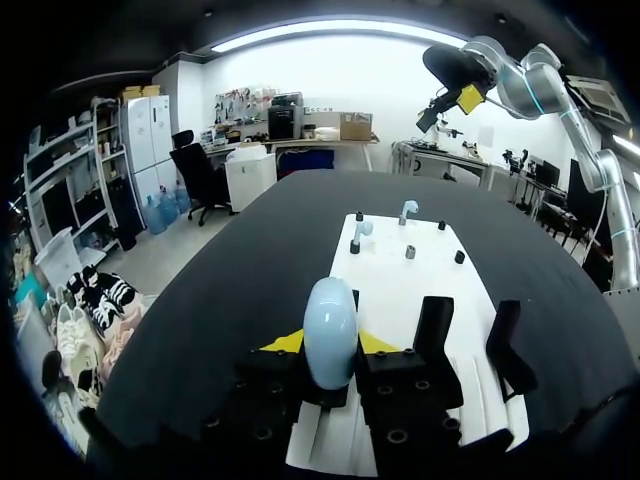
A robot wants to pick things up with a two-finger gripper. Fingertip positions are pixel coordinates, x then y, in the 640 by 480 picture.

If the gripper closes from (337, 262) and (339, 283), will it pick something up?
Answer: No

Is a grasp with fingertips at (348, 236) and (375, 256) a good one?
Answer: Yes

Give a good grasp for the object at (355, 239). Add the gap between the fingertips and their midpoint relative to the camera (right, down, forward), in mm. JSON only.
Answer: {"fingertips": [[334, 247], [384, 243]], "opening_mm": 55, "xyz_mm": [27, -7, 223]}

